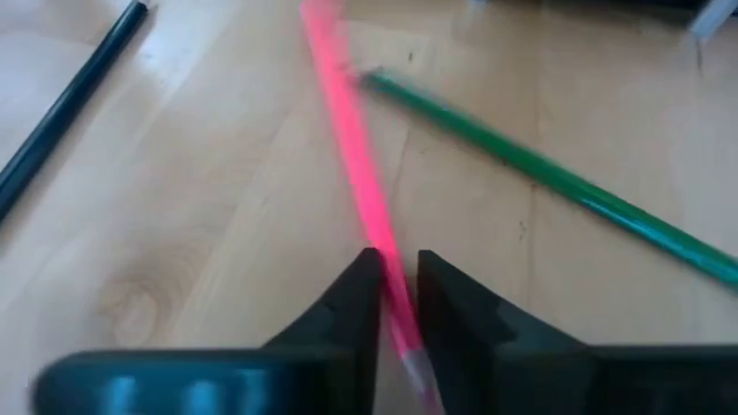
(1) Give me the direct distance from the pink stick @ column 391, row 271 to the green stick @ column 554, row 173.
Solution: 5.6 cm
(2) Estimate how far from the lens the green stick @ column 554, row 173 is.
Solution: 11.0 cm
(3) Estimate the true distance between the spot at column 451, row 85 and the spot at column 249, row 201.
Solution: 7.9 cm
